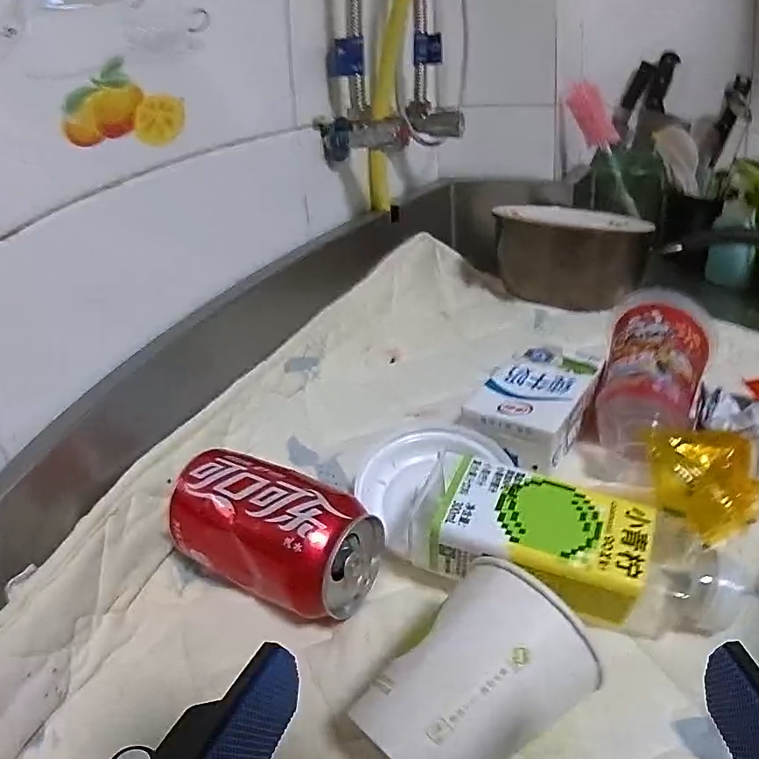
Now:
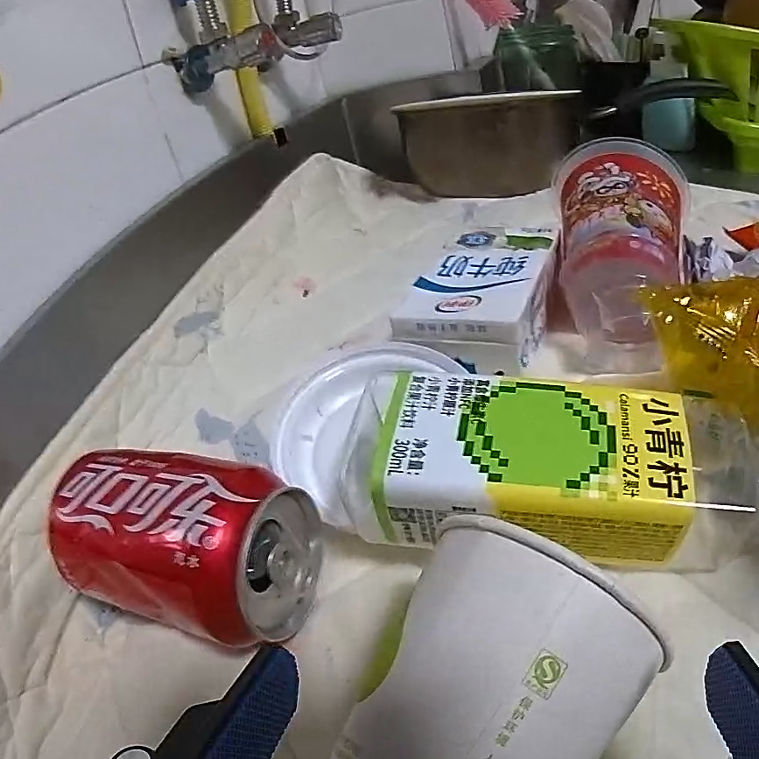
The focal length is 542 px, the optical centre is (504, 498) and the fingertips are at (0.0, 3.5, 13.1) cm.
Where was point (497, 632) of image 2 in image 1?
[495, 628]
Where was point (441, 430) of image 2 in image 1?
[485, 501]
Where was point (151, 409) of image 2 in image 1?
[254, 425]
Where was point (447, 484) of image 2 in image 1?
[482, 537]
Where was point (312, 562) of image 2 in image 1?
[371, 572]
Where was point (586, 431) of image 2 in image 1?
[582, 522]
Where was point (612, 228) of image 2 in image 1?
[643, 370]
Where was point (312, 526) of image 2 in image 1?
[377, 546]
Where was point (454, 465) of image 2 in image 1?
[489, 526]
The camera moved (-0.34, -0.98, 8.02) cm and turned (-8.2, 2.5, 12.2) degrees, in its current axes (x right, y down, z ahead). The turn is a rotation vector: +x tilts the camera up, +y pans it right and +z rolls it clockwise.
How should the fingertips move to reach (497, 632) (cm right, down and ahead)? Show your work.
In image 1: (495, 628)
Lens distortion: small
Without the rotation = (495, 628) rotated by (8.2, -2.5, -12.2) degrees = (491, 550)
Shift in y = 550 - 632 = -82 px
Pixels from centre = 550 - 498 = 52 px
Depth = (focal length · move down - pixels from centre · move ahead) / shift = (542 · (-0.98) - 52 · 8.02) / (-82) = (-531.16 - 417.04) / (-82) = -948.2 / (-82) = 11.6 cm
Right of the camera = (x - centre x) · depth / focal length = (497 - 504) · 11.6 / 542 = -0.1 cm
Down from the camera = (y - centre y) · depth / focal length = (632 - 498) · 11.6 / 542 = 2.9 cm
From the fingertips = (right, down, depth) - fingertips = (-0.1, 2.9, 11.6) - (0.0, 3.5, 13.1) = (-0.1, -0.6, -1.5) cm
Between the fingers? yes
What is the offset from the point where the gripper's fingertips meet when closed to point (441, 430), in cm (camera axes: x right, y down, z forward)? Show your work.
In image 1: (485, 501)
Lens distortion: small
Without the rotation = (485, 501) rotated by (8.2, -2.5, -12.2) degrees = (454, 430)
Shift in x = 454 - 441 = 13 px
Pixels from centre = 454 - 504 = -50 px
Depth = (focal length · move right - pixels from centre · move ahead) / shift = (542 · (-0.34) - (-50) · 8.02) / 13 = (-184.28 - (-401)) / 13 = 216.72 / 13 = 16.7 cm
Right of the camera = (x - centre x) · depth / focal length = (441 - 504) · 16.7 / 542 = -1.9 cm
Down from the camera = (y - centre y) · depth / focal length = (430 - 498) · 16.7 / 542 = -2.1 cm
From the fingertips = (right, down, depth) - fingertips = (-1.9, -2.1, 16.7) - (0.0, 3.5, 13.1) = (-1.9, -5.6, 3.6) cm
Between the fingers? no
